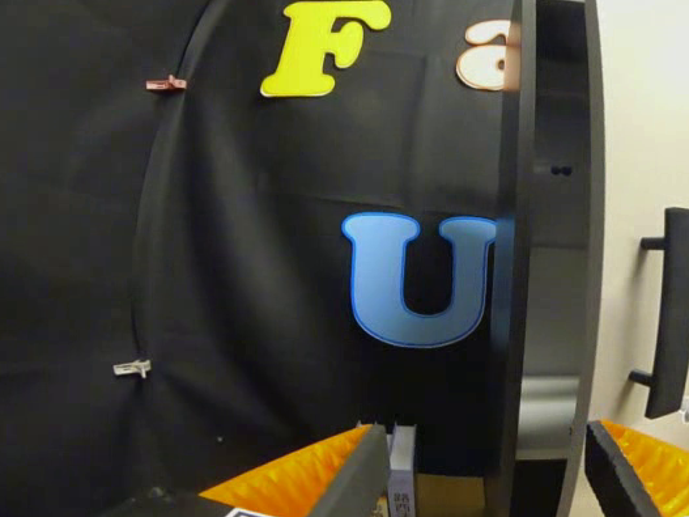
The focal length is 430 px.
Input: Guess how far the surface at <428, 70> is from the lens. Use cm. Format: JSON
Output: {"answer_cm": 80.9}
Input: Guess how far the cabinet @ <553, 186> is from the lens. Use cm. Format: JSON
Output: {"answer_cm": 58.6}
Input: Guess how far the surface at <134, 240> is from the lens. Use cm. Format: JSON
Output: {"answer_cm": 86.2}
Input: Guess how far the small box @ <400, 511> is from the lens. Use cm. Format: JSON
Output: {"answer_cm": 48.3}
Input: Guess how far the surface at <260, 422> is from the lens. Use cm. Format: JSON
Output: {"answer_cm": 91.9}
